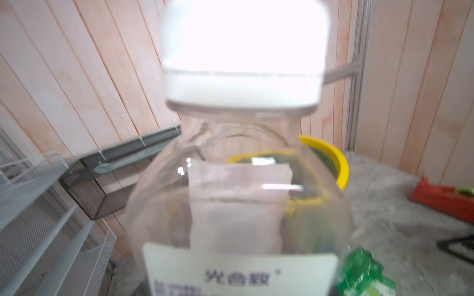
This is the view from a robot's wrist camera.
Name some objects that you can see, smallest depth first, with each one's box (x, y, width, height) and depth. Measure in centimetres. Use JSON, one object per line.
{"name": "green plastic package", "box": [336, 247, 59, 49], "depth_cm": 35.4}
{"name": "yellow rimmed bin", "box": [299, 135, 50, 56], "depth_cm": 35.8}

